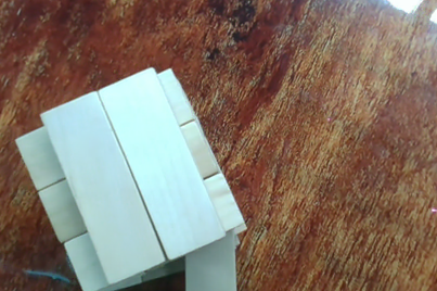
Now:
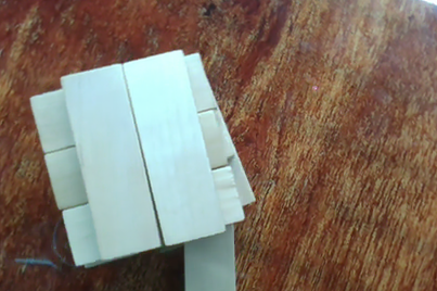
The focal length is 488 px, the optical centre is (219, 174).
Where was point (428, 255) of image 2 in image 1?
out of view
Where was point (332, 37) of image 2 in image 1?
[333, 88]
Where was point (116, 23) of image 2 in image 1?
[121, 61]
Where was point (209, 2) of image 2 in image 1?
[213, 47]
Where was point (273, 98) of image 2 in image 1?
[271, 144]
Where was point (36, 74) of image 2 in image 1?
[39, 106]
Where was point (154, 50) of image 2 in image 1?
hidden
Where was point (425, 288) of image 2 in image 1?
out of view
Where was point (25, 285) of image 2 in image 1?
out of view
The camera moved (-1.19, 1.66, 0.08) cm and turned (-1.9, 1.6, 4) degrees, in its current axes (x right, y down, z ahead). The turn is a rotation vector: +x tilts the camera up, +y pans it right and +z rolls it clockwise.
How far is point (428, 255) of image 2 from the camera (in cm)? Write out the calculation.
Match in image 1: out of view, so can't triangulate
Estimated depth ≈ 29.7 cm
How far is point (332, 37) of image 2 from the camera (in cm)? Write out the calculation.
Match in image 1: (333, 88)
Lens distortion: small
With the camera's turn undone = (333, 88) rotated by (1.9, -1.6, -4) degrees = (313, 64)
Disparity in y = 64 − 37 = 27 px
Pixels from centre = 64 − 174 = -110 px
Depth = (focal length × move down − pixels from centre × move ahead) / disparity = (488 × 1.66 − (-110) × 0.08) / 27 = (810.08 − (-8.8)) / 27 = 818.88 / 27 = 30.3 cm
